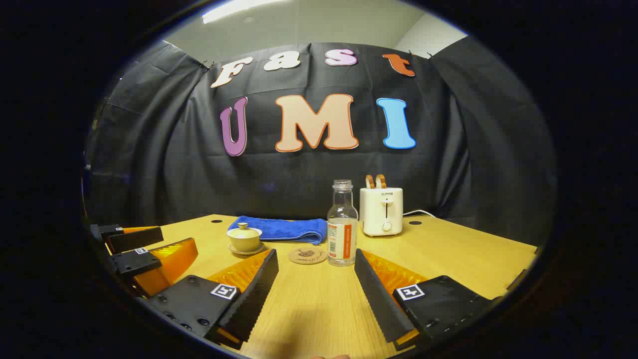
From the camera's viewpoint, the farther of the surface at (x=375, y=96) and the surface at (x=402, y=231) is the surface at (x=375, y=96).
In this image, the depth of the surface at (x=385, y=99) is roughly 69 centimeters.
The camera depth at the surface at (x=364, y=170) is 71 centimeters.
The surface at (x=285, y=253) lies at roughly 39 centimeters from the camera.
